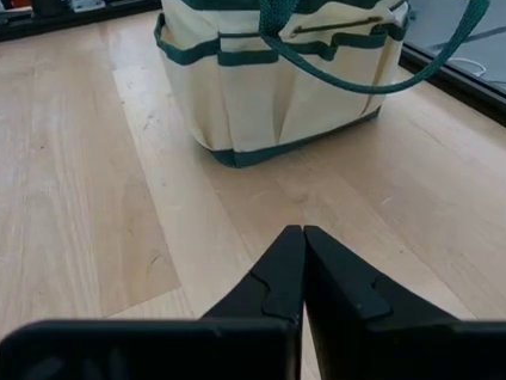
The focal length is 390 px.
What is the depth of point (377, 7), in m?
0.244
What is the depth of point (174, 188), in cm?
30.5
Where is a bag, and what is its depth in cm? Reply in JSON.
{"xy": [282, 51], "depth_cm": 21.6}
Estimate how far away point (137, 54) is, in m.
0.517
